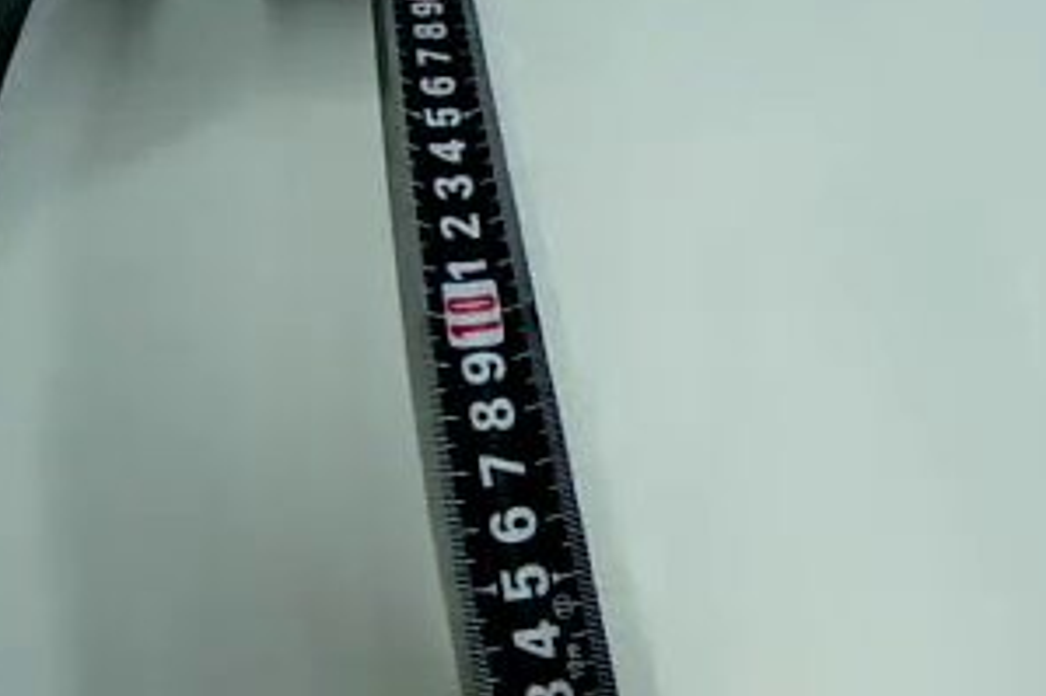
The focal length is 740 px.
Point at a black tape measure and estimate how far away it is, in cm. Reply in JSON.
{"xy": [509, 519], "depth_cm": 12.6}
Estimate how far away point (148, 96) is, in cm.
17.2
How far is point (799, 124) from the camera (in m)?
0.159
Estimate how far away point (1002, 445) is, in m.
0.139
